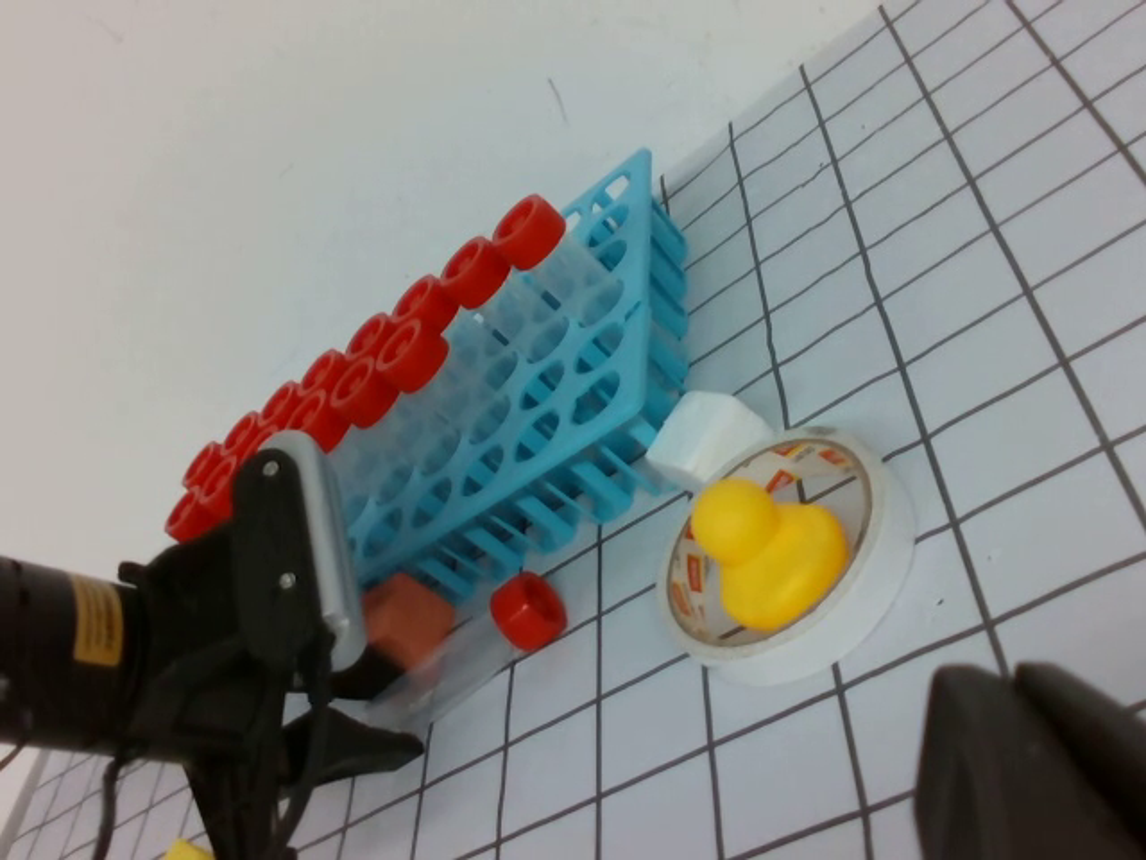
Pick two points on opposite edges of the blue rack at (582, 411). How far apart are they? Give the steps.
Actual size ≈ 20.7 cm
Opposite edges: (445, 594), (685, 242)
Size in the image = √((685 − 445)² + (594 − 242)²) = 426 px
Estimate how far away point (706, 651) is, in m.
0.34
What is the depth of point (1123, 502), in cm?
29.5
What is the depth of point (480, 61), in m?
0.56
